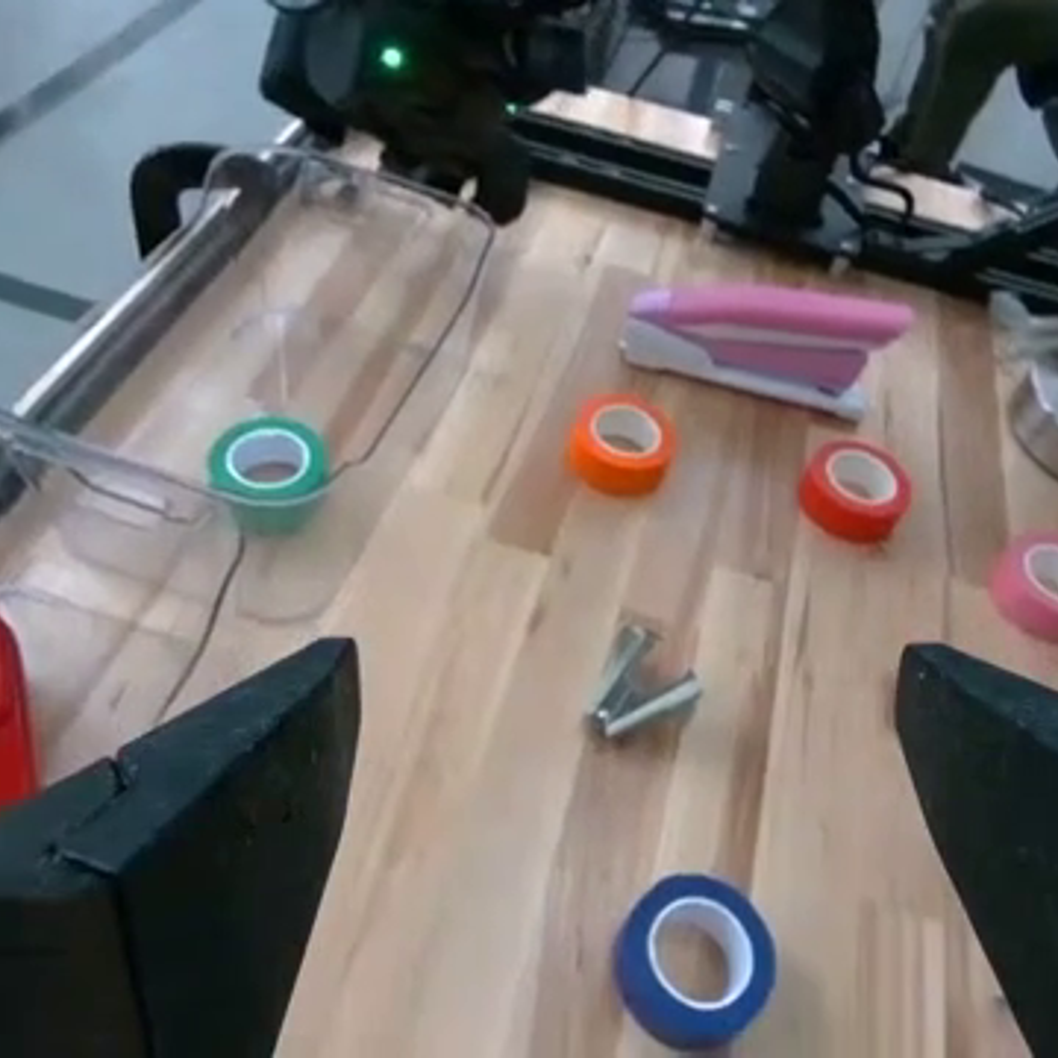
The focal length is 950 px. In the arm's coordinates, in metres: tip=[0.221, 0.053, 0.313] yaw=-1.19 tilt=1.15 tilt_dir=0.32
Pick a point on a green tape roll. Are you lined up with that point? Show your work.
Green tape roll: pixel (268, 459)
Spot straight below the gripper: below the picture
Error right in the picture ≈ -0.130 m
Error up in the picture ≈ 0.341 m
Picture right, in the arm's axes = (cos(yaw), sin(yaw)) = (cos(-1.19), sin(-1.19)) = (0.372, -0.928)
Picture up, in the arm's axes = (-sin(yaw), cos(yaw)) = (0.928, 0.372)
Move = error right × picture right + error up × picture up = -0.130 × (0.372, -0.928) + 0.341 × (0.928, 0.372) = (0.268, 0.247) m
Target = tip + move = (0.221, 0.053) + (0.268, 0.247) = (0.489, 0.300) m
Length of the move = √(0.268² + 0.247²) = 0.364 m
Lined up (within 0.02 m)? 0.364 ≥ 0.02, so no
